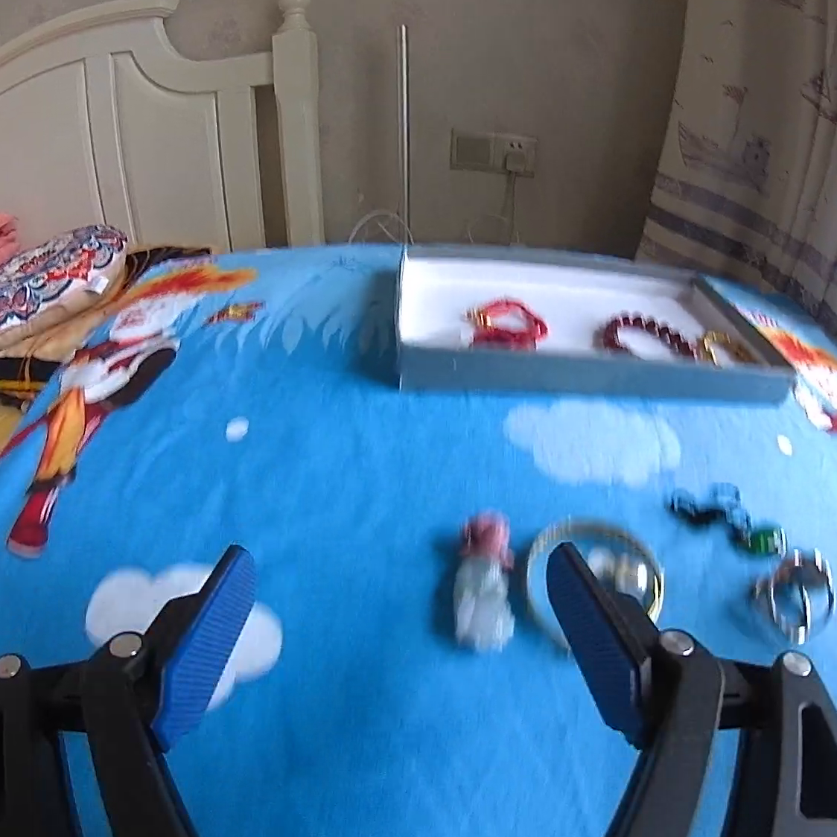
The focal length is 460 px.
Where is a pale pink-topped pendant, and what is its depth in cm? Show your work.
Position in the image: (482, 584)
Endpoints: (454, 582), (509, 581)
Apparent span = √((509 - 454)² + (582 - 581)²) = 55 px
Actual span ≈ 2.0 cm
Depth = focal length · actual span / apparent span = 460 · 2.0 / 55 = 16.7 cm
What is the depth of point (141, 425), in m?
0.24
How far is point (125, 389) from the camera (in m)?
0.27
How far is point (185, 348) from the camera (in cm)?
30.4
